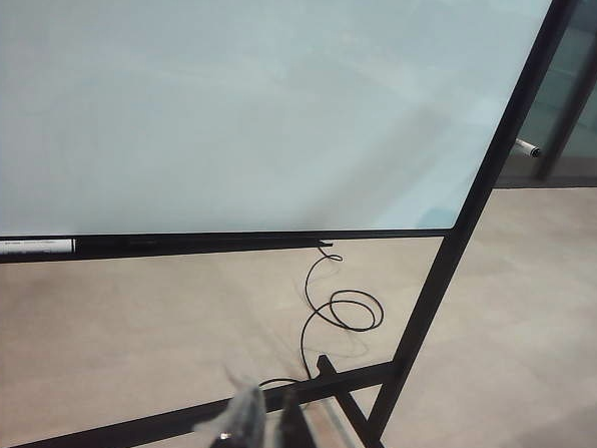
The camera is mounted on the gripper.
What's the depth to point (419, 314)?
A. 10 ft B. 7 ft C. 3 ft D. 5 ft
Answer:
C.
Please report the distance between the lens and point (432, 251).
A. 7 ft B. 2 ft C. 3 ft
Answer:
A.
Determine whether point (453, 210) or point (596, 310) is closer to the camera.
A. point (453, 210) B. point (596, 310)
Answer:
A.
Which object has the greater depth, point (313, 279) or point (116, 116)?
A. point (116, 116) B. point (313, 279)
Answer:
B.
i need the depth for point (446, 319)
A. 11 ft B. 6 ft
Answer:
B.
Distance between point (453, 210) and point (313, 279) please
Roughly is fine.
Answer:
3 ft
